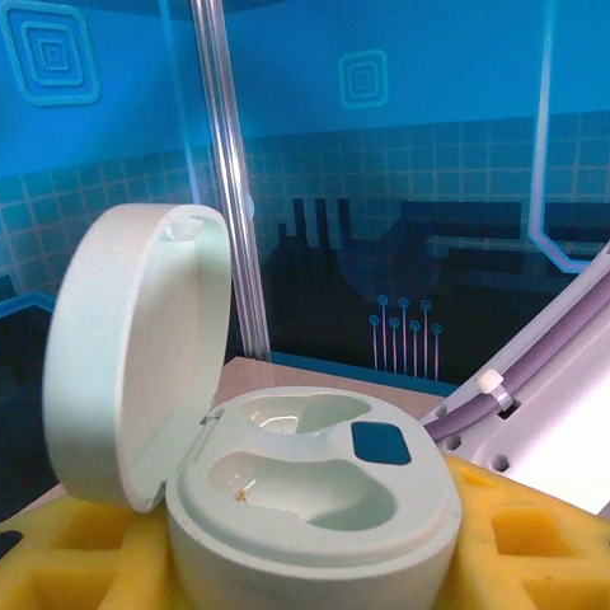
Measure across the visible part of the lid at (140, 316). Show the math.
Real size ≈ 3.5 cm
Edges: (110, 503), (159, 205)
Apparent size = √((159 - 110)² + (503 - 205)²) = 302 px
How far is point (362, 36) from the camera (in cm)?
69.5
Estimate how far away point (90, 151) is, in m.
0.662
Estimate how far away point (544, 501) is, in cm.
6.8
